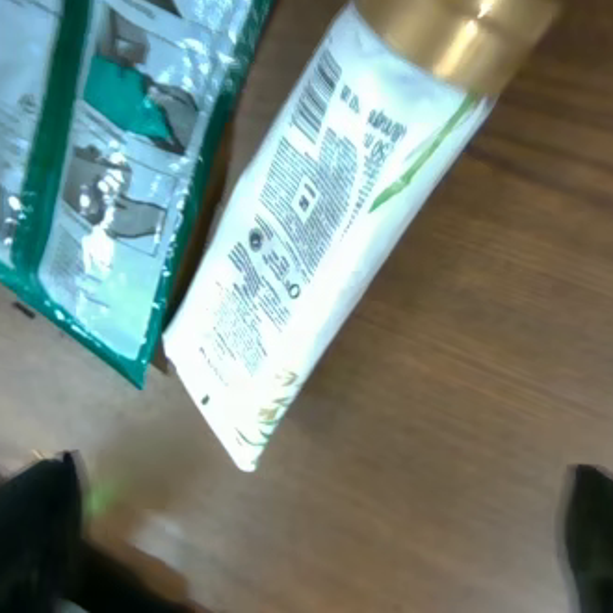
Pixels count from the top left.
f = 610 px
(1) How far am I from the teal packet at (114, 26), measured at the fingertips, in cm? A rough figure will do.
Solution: ~19 cm.
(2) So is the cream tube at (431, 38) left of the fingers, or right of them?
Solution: Right.
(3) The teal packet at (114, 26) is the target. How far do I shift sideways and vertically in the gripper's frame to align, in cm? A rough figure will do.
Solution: Left: 7 cm and up: 6 cm.
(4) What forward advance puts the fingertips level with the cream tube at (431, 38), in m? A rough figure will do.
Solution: ~0.09 m.
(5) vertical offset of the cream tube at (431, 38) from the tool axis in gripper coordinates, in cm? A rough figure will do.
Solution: Up: 6 cm.
